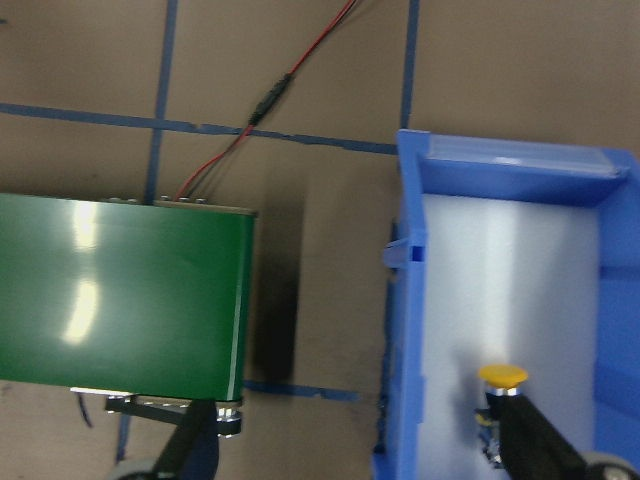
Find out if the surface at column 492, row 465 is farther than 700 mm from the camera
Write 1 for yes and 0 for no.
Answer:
0
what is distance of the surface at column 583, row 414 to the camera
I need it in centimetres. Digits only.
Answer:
40.4
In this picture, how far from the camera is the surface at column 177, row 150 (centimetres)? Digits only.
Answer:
44.9
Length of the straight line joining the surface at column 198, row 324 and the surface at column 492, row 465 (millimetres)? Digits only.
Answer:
278
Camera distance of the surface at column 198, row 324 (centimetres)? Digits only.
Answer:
37.1
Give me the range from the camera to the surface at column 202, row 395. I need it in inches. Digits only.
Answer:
14.3
